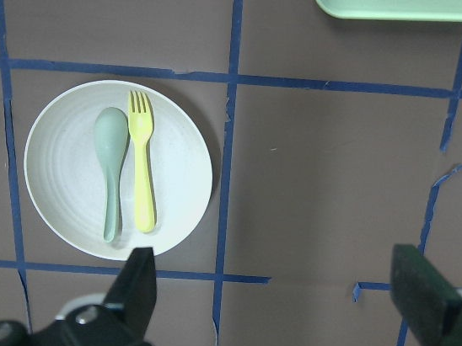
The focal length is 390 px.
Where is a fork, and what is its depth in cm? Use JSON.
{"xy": [140, 113], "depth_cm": 41.4}
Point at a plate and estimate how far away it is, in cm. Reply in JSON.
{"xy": [61, 167], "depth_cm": 43.1}
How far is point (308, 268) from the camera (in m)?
0.471
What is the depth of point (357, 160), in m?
0.437
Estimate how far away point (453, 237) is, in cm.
46.2
